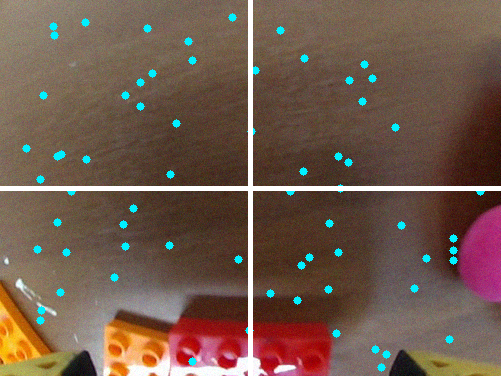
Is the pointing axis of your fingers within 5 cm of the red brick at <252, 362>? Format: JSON {"value": true}
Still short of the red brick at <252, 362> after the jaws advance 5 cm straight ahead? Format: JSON {"value": false}
